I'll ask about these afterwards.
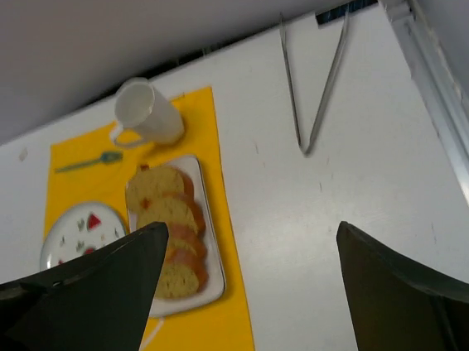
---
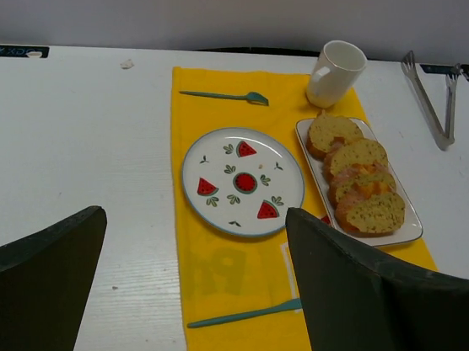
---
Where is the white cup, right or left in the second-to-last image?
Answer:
left
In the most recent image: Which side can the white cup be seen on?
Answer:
right
